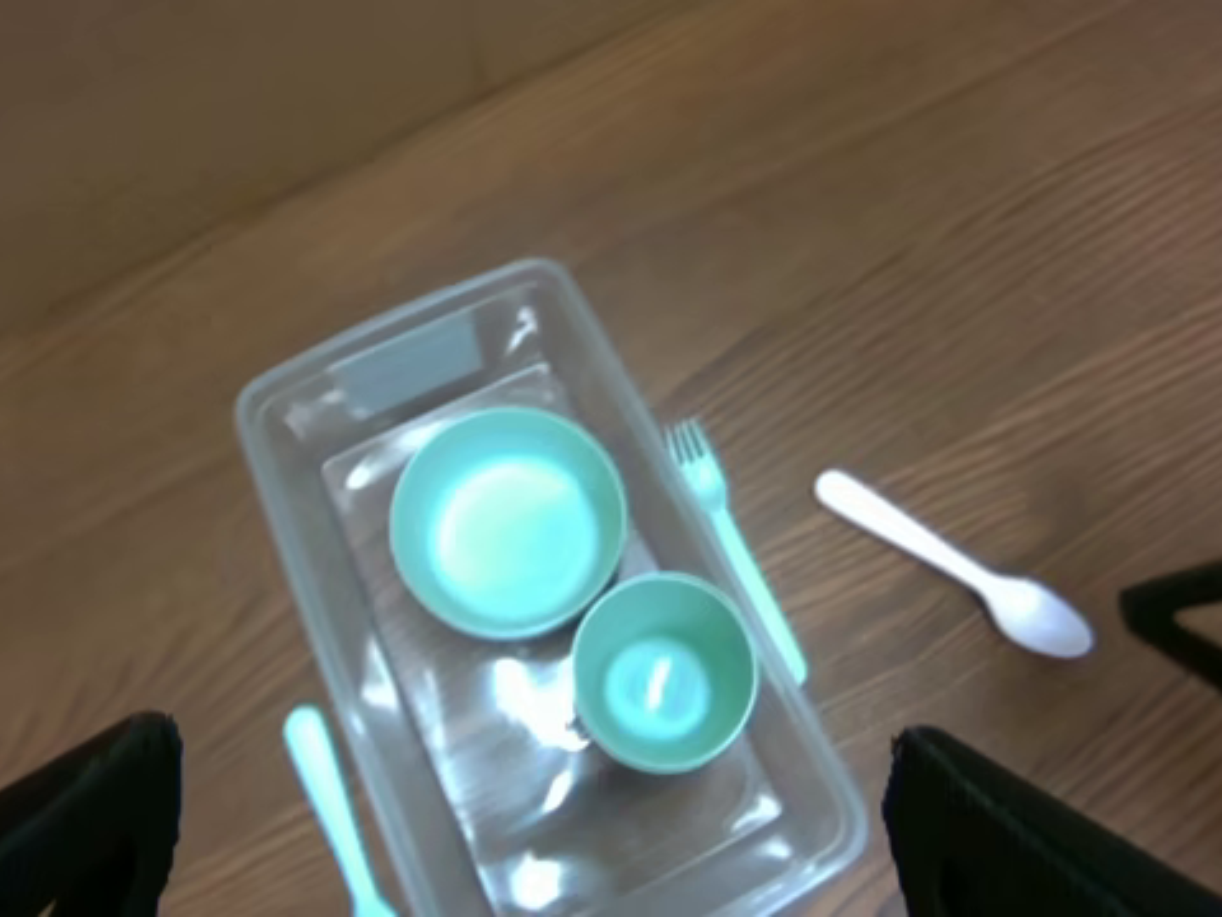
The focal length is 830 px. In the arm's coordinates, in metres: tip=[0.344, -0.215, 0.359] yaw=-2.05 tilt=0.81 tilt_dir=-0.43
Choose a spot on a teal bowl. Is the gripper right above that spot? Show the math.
Teal bowl: at (505, 520)
Where the gripper would land: (574, 766)
Offset right in the image ≈ -0.038 m
Offset up in the image ≈ 0.129 m
Image right, in the arm's axes = (cos(yaw), sin(yaw)) = (cos(-2.05), sin(-2.05)) = (-0.461, -0.887)
Image up, in the arm's axes = (-sin(yaw), cos(yaw)) = (0.887, -0.461)
Move = offset right × image right + offset up × image up = -0.038 × (-0.461, -0.887) + 0.129 × (0.887, -0.461) = (0.132, -0.026) m
Goal = tip + move = (0.344, -0.215) + (0.132, -0.026) = (0.476, -0.241) m
Length of the move = √(0.132² + (-0.026)²) = 0.135 m
Lined up (within 0.02 m)? 0.135 ≥ 0.02, so no
